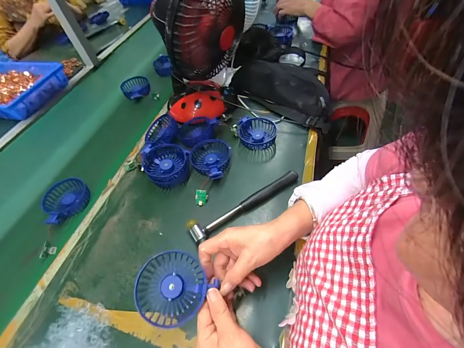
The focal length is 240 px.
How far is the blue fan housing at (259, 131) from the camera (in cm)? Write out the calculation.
Opposite edges: (237, 133), (276, 133)
Actual span: about 9.4 cm
Span in the image = 276 - 237 = 39 px
Depth = focal length * actual span / span in the image = 240 * 9.4 / 39 = 57.8 cm
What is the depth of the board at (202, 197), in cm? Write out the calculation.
Opposite edges: (200, 189), (200, 206)
Actual span: about 3.5 cm
Span in the image = 206 - 189 = 17 px
Depth = focal length * actual span / span in the image = 240 * 3.5 / 17 = 49.4 cm
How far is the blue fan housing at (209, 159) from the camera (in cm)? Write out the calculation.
Opposite edges: (189, 158), (230, 158)
Actual span: about 9.6 cm
Span in the image = 230 - 189 = 41 px
Depth = focal length * actual span / span in the image = 240 * 9.6 / 41 = 56.2 cm
